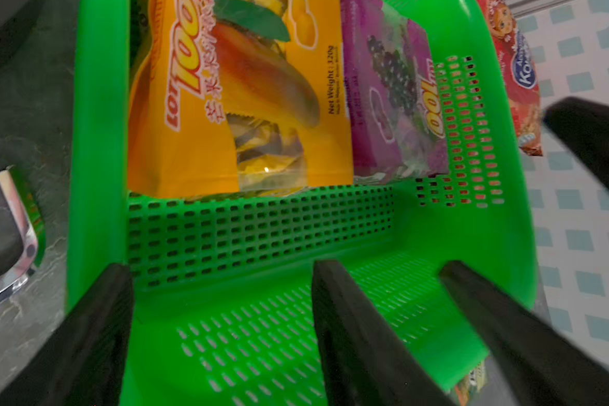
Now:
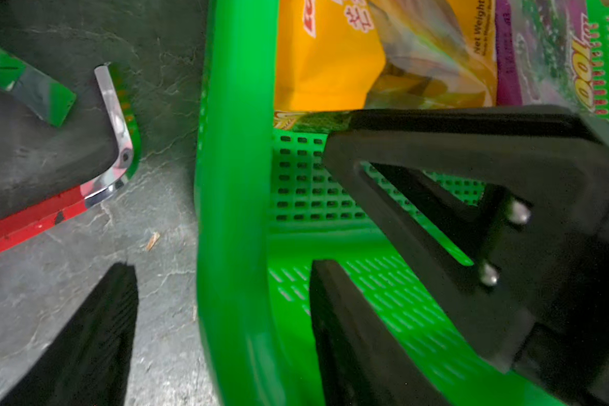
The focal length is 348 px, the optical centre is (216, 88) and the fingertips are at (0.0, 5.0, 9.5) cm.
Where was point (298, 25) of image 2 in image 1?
[163, 125]
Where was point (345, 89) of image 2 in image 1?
[204, 175]
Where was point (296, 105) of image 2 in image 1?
[164, 193]
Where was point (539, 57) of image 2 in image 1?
[393, 102]
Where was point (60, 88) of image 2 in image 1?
out of view
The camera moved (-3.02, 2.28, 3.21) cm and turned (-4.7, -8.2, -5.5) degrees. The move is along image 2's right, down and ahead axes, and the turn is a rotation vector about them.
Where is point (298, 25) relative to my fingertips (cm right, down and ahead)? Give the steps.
Match in image 1: (163, 125)
Lens distortion: small
With the camera's turn undone = (163, 125) rotated by (4.7, 8.2, 5.5) degrees = (211, 93)
Parallax in x = 211 - 298 = -87 px
Pixels from centre = 211 - 216 = -5 px
Depth = (focal length * move right - pixels from centre * move ahead) / parallax = (348 * (-3.02) - (-5) * 3.21) / (-87) = (-1050.96 - (-16.05)) / (-87) = -1034.91 / (-87) = 11.9 cm
Right of the camera = (x - centre x) * depth / focal length = (298 - 216) * 11.9 / 348 = 2.8 cm
Down from the camera = (y - centre y) * depth / focal length = (25 - 88) * 11.9 / 348 = -2.2 cm
Offset = (right, down, depth) - fingertips = (2.8, -2.2, 11.9) - (0.0, 5.0, 9.5) = (2.8, -7.2, 2.4) cm
Between the fingers? no
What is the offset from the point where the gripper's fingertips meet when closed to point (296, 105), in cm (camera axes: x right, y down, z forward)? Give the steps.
Match in image 1: (164, 193)
Lens distortion: small
With the camera's turn undone = (164, 193) rotated by (4.7, 8.2, 5.5) degrees = (207, 159)
Parallax in x = 207 - 296 = -89 px
Pixels from centre = 207 - 216 = -9 px
Depth = (focal length * move right - pixels from centre * move ahead) / parallax = (348 * (-3.02) - (-9) * 3.21) / (-89) = (-1050.96 - (-28.89)) / (-89) = -1022.07 / (-89) = 11.5 cm
Right of the camera = (x - centre x) * depth / focal length = (296 - 216) * 11.5 / 348 = 2.6 cm
Down from the camera = (y - centre y) * depth / focal length = (105 - 88) * 11.5 / 348 = 0.6 cm
Offset = (right, down, depth) - fingertips = (2.6, 0.6, 11.5) - (0.0, 5.0, 9.5) = (2.6, -4.4, 2.0) cm
Between the fingers? no
